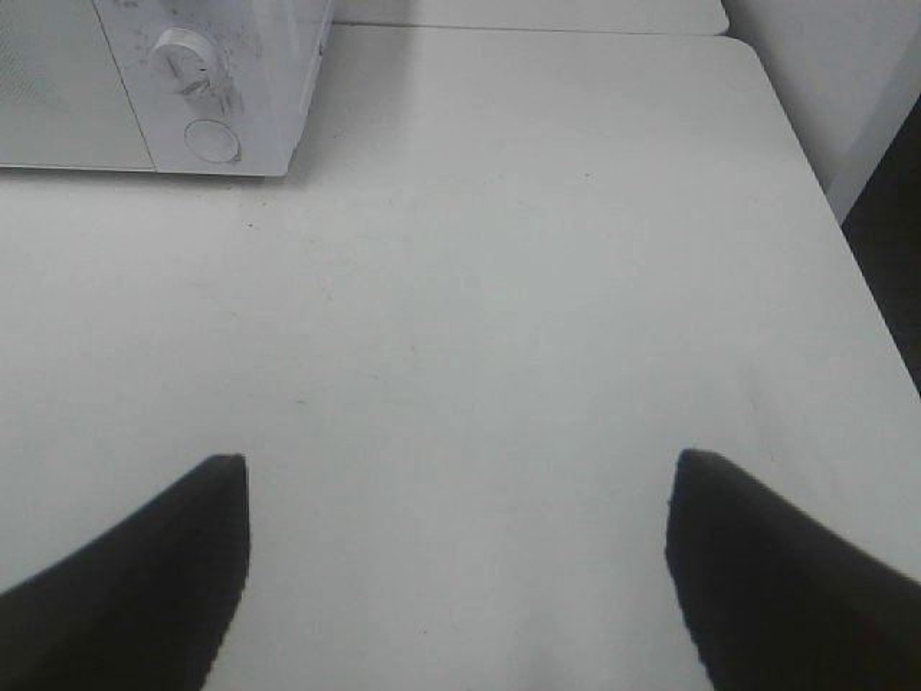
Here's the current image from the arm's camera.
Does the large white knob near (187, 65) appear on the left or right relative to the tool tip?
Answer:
My answer: left.
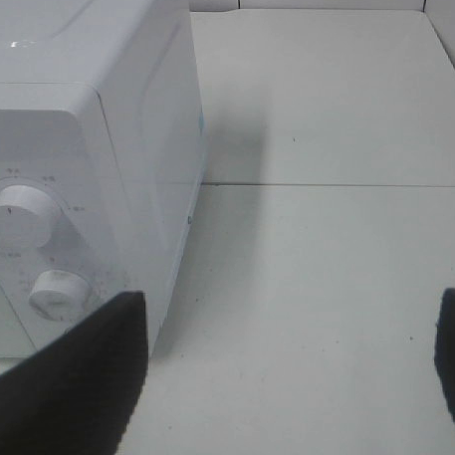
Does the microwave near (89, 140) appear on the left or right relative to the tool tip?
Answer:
My answer: left.
